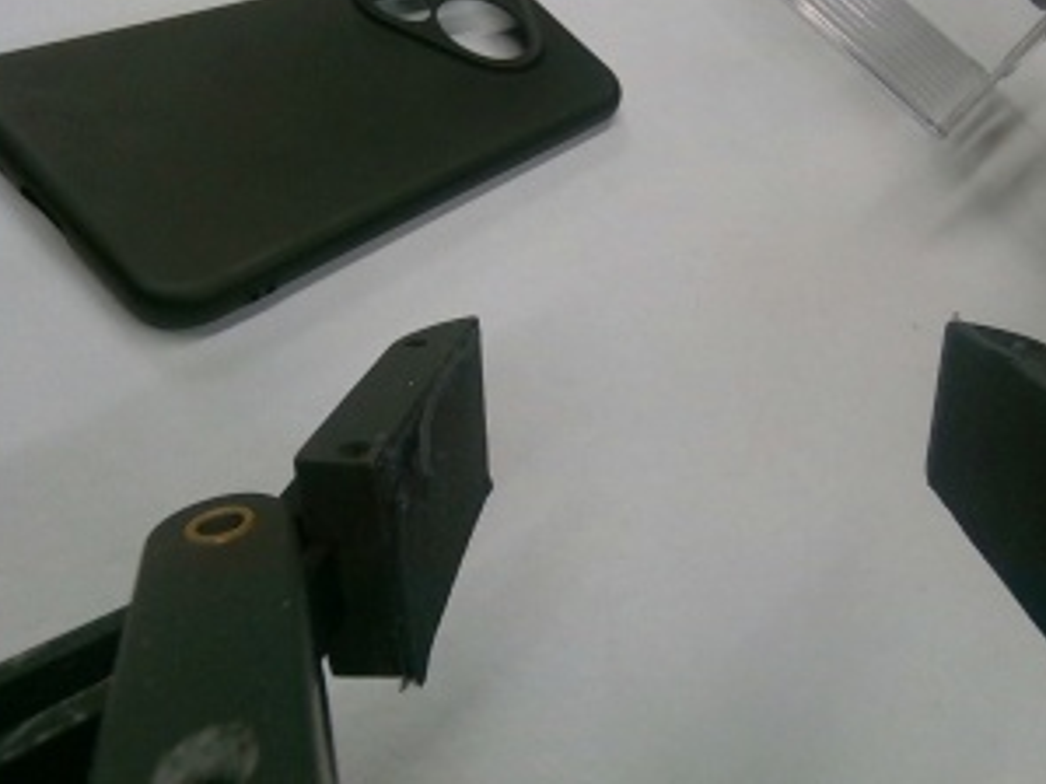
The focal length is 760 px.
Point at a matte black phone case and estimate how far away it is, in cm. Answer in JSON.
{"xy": [229, 138], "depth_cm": 17.9}
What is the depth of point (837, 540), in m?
0.20
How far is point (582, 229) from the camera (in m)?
0.23
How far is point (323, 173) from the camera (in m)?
0.19
